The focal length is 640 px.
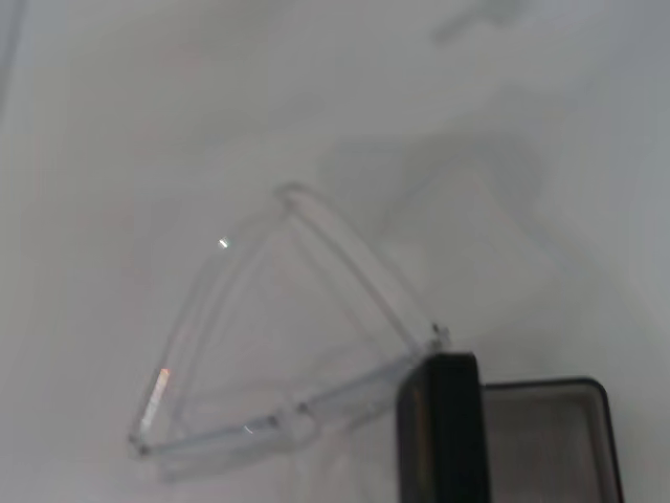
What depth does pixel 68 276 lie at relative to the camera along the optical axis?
16.68 inches

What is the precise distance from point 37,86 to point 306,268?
0.941ft

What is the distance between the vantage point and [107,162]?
0.447 m

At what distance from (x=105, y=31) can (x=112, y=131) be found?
9.3 cm

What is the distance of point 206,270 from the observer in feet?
1.268

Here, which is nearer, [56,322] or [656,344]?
[656,344]

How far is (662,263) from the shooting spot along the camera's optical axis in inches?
12.49

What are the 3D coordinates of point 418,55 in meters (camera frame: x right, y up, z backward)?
(0.054, 0.120, -0.384)

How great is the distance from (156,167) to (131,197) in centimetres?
2.6

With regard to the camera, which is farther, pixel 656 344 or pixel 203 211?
pixel 203 211

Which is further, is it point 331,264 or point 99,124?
point 99,124

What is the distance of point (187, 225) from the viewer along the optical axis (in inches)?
15.85

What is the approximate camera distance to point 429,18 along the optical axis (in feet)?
1.281

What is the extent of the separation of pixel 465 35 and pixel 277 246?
166 millimetres

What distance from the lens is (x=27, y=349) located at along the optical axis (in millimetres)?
413

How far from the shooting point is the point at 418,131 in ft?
1.204

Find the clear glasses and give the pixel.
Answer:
(284, 346)

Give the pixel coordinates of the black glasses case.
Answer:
[545, 439]

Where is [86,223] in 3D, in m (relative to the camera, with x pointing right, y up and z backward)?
(-0.163, 0.021, -0.434)
